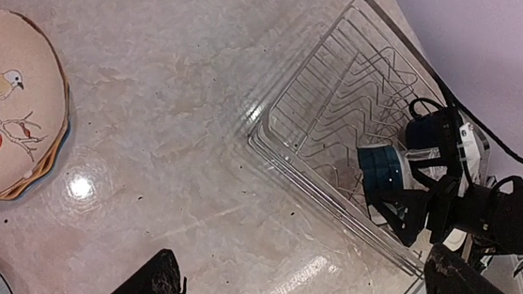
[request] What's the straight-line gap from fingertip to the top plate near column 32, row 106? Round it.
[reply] 13 inches
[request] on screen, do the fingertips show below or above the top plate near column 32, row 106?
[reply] below
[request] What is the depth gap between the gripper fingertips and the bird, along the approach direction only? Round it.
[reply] 7 inches
